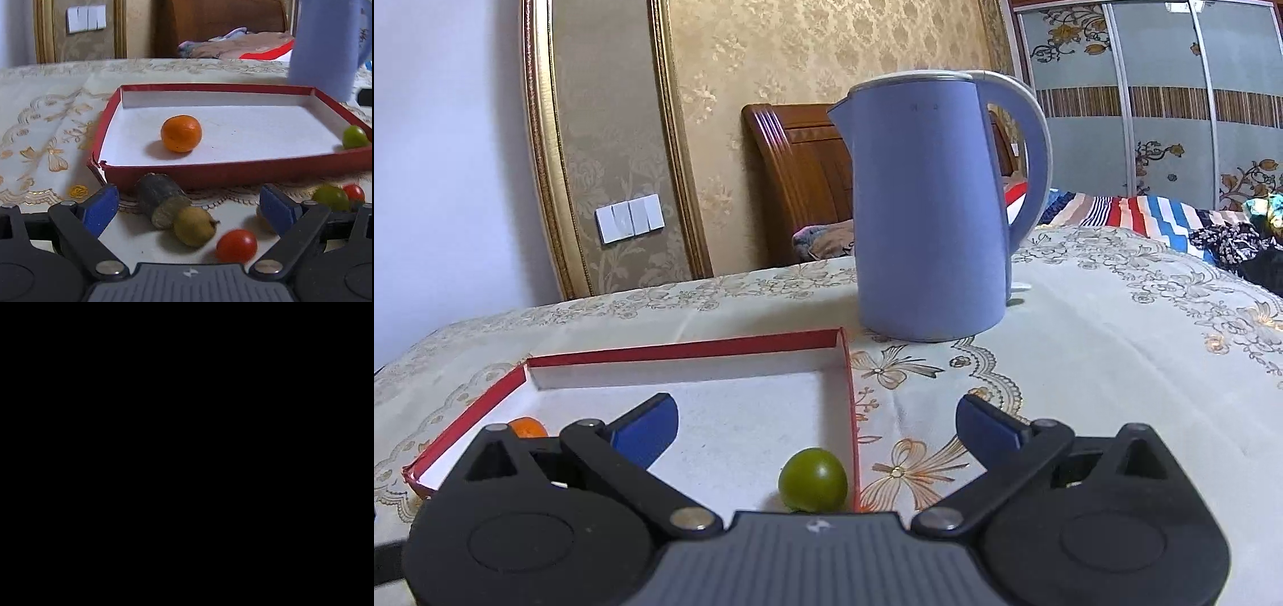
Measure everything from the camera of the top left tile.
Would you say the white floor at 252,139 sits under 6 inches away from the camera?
No.
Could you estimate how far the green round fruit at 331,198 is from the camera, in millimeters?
197
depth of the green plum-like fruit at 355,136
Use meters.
0.285
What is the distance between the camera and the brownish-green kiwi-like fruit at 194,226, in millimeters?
181
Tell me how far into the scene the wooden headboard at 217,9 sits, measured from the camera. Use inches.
57.3
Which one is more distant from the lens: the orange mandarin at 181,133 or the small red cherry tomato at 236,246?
orange mandarin
